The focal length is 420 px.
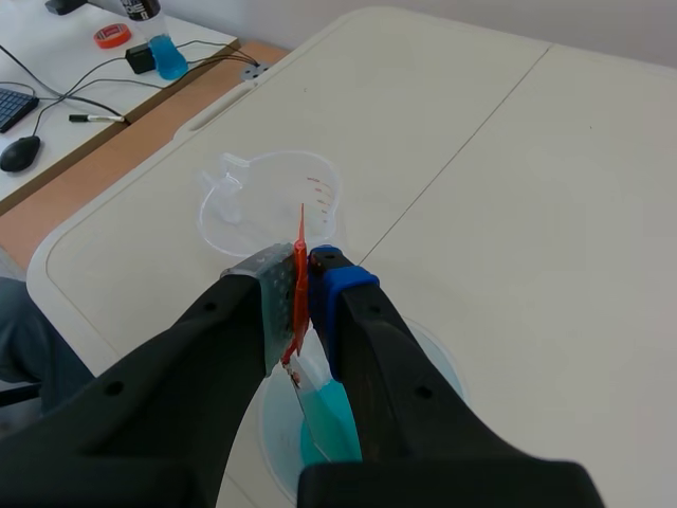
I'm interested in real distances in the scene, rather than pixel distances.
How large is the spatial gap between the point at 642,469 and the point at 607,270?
13.3cm

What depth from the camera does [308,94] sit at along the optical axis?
18.64 inches

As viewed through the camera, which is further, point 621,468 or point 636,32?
point 636,32

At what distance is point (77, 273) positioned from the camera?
36.1 centimetres

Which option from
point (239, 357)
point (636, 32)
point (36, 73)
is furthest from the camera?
point (36, 73)

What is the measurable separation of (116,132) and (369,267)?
31.53 inches

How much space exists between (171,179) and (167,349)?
1.260 ft

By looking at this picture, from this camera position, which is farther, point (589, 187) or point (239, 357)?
point (589, 187)

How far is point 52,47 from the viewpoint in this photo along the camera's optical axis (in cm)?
114.0

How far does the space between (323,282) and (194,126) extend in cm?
43.7

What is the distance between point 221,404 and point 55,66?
132.7cm

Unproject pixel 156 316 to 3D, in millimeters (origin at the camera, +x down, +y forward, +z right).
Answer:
(51, 325, -149)

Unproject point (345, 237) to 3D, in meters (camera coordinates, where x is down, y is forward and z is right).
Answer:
(-0.012, 0.348, 0.001)

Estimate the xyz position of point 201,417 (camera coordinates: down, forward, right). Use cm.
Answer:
(3.1, 7.7, -2.7)

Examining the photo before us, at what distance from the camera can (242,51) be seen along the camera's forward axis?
3.285 feet

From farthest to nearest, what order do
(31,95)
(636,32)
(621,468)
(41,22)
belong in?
(41,22) → (31,95) → (636,32) → (621,468)

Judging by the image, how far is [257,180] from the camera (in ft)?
1.311

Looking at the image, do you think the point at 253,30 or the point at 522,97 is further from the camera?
the point at 253,30

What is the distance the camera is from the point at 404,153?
0.397 m

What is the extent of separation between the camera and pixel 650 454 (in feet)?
0.758

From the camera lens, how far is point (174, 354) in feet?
0.237

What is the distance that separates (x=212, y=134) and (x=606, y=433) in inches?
17.10

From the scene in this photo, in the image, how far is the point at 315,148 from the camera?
1.372 feet
